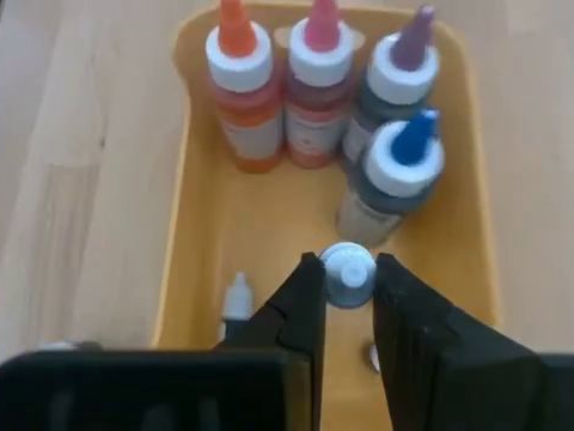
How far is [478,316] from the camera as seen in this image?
0.510 feet

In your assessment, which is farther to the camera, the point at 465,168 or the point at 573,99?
the point at 573,99

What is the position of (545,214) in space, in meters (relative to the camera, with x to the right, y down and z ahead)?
(0.169, 0.000, 0.241)

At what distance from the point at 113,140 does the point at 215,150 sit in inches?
2.93

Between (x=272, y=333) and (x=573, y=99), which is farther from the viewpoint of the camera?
(x=573, y=99)

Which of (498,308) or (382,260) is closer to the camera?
(382,260)

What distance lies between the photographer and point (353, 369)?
0.696 ft

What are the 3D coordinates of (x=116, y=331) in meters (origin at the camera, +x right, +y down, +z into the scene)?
(-0.096, 0.065, 0.225)

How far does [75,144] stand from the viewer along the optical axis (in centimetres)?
26.2

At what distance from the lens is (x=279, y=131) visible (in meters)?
0.214

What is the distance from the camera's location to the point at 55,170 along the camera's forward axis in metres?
0.257

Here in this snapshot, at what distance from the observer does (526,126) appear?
10.27 inches

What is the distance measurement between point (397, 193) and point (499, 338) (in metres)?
0.098

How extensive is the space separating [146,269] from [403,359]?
0.635 ft

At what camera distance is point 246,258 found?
9.19 inches

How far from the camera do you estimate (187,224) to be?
0.203 metres

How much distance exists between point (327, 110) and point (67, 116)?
0.185 metres
